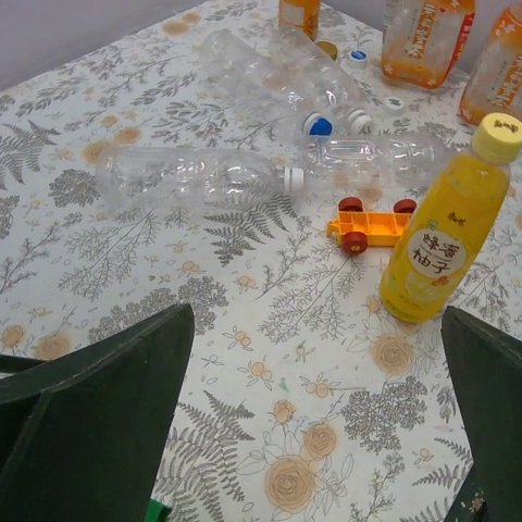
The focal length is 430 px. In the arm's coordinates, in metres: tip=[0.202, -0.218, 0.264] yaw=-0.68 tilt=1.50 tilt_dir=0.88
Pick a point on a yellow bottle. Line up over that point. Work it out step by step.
Yellow bottle: pixel (443, 239)
Going straight down, the gripper lands at: (286, 460)
Error right in the image ≈ 0.106 m
Error up in the image ≈ 0.133 m
Image right, in the arm's axes = (cos(yaw), sin(yaw)) = (cos(-0.68), sin(-0.68)) = (0.778, -0.629)
Image up, in the arm's axes = (-sin(yaw), cos(yaw)) = (0.629, 0.778)
Move = error right × image right + error up × image up = 0.106 × (0.778, -0.629) + 0.133 × (0.629, 0.778) = (0.166, 0.037) m
Goal = tip + move = (0.202, -0.218) + (0.166, 0.037) = (0.368, -0.181) m
Distance to move = √(0.166² + 0.037²) = 0.170 m
Already lined up (within 0.02 m)? 0.170 ≥ 0.02, so no
